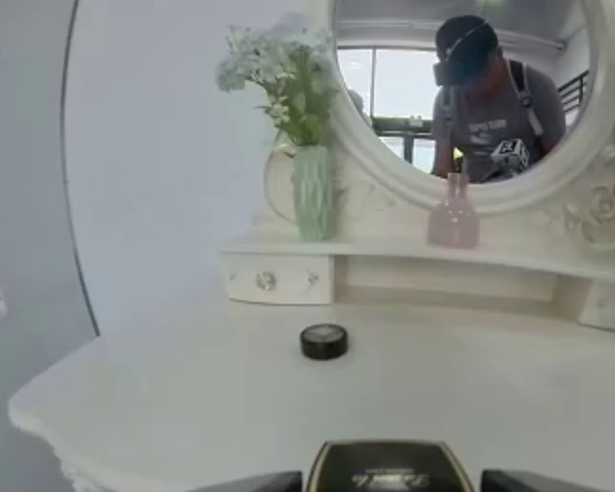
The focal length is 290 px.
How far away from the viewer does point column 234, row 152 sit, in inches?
Estimated at 23.0 in.
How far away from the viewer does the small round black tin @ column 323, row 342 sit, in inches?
Estimated at 10.5 in.
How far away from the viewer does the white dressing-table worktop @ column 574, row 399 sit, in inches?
Estimated at 6.0 in.
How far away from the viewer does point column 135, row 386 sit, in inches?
Estimated at 9.6 in.
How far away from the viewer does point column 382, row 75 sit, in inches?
Estimated at 19.2 in.
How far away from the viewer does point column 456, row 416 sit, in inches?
Estimated at 6.4 in.
